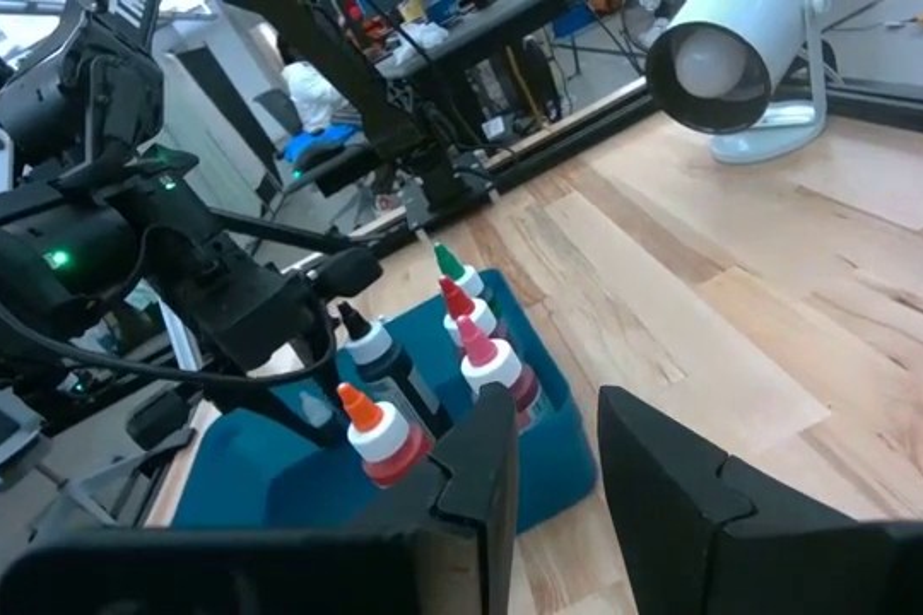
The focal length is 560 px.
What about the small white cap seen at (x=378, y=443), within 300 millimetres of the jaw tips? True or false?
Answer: true
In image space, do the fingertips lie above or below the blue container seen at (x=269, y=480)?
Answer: In the picture, the fingertips are above the blue container seen at (x=269, y=480).
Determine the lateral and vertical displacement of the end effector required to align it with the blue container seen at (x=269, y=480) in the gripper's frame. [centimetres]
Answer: The in-plane displacement from the gripper axis to the blue container seen at (x=269, y=480) amounts to 19.3 centimetres left and 21.7 centimetres down.
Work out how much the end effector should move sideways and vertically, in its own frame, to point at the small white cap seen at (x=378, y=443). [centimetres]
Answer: The in-plane displacement from the gripper axis to the small white cap seen at (x=378, y=443) amounts to 7.0 centimetres left and 9.3 centimetres down.
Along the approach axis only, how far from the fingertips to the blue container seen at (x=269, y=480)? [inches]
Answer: Moving straight along its axis, the tool tip reaches the level of the blue container seen at (x=269, y=480) after 10.2 inches.
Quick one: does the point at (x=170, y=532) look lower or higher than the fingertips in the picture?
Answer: In the picture, the point at (x=170, y=532) appears lower than the fingertips.
